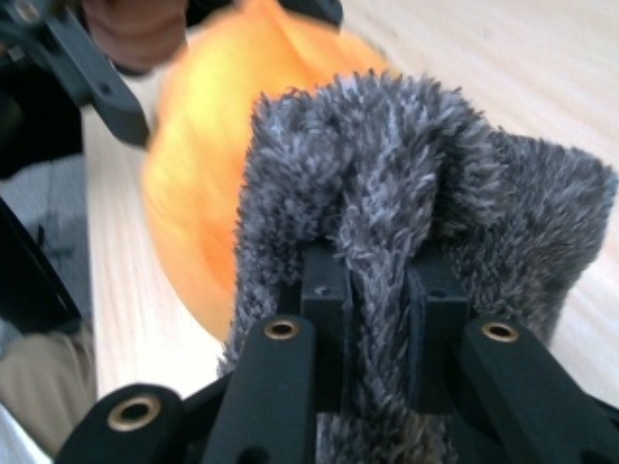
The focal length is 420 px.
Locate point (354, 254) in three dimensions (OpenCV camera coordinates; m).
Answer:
(0.009, 0.004, 0.082)

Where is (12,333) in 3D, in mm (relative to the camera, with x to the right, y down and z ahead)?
(-792, 271, 1145)

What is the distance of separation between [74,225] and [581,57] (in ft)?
4.832

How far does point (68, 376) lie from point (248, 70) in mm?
287

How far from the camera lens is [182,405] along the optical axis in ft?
0.201

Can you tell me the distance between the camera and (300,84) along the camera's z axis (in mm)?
123

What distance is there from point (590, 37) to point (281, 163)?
0.348 m

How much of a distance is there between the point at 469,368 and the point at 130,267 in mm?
241

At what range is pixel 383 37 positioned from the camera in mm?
376

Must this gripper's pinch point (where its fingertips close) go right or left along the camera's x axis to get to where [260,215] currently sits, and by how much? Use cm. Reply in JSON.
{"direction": "left", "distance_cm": 2.3}

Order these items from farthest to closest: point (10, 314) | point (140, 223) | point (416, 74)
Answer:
point (10, 314), point (416, 74), point (140, 223)

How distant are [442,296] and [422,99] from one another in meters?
0.038

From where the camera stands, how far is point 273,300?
0.093 metres

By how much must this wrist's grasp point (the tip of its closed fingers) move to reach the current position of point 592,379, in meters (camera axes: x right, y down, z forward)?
(0.103, 0.054, 0.054)

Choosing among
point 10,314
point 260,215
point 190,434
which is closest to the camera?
point 190,434

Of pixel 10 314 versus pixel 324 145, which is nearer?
pixel 324 145

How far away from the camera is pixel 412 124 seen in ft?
0.258

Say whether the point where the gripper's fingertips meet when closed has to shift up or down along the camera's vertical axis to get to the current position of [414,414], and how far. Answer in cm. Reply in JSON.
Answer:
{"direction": "down", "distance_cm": 2.9}

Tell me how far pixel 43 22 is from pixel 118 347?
159 mm

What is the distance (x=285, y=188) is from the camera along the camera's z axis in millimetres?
83

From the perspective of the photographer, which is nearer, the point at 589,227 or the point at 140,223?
the point at 589,227

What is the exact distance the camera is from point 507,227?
9.4cm

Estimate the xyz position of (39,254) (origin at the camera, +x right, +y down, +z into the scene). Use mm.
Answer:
(-289, 24, 458)

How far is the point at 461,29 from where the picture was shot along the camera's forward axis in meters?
0.358

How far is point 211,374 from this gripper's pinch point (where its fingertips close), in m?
0.128

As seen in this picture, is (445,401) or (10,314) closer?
(445,401)

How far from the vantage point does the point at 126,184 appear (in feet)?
1.045
